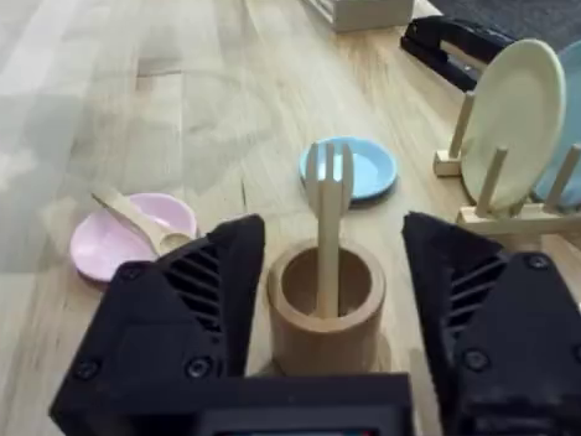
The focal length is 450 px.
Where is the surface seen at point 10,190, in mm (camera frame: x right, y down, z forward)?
(-217, -22, 375)

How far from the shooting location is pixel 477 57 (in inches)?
16.77

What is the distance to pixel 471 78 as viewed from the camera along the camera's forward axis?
462mm

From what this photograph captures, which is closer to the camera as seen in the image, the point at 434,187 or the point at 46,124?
the point at 434,187

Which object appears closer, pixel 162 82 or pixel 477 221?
pixel 477 221

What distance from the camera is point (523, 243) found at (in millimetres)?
302

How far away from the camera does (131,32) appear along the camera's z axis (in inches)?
25.32

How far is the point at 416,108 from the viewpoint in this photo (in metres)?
0.47

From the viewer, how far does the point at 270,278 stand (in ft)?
0.72

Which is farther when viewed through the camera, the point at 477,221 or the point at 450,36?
the point at 450,36

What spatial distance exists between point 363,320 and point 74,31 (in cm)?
63.0

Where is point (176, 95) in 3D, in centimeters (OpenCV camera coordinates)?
(-12.0, -13.0, 49.4)

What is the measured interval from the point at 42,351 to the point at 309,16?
60.7 centimetres

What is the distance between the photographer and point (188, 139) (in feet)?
1.40

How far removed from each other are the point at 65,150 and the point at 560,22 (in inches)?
101.35

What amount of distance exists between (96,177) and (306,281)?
23.0cm

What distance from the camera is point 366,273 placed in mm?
223
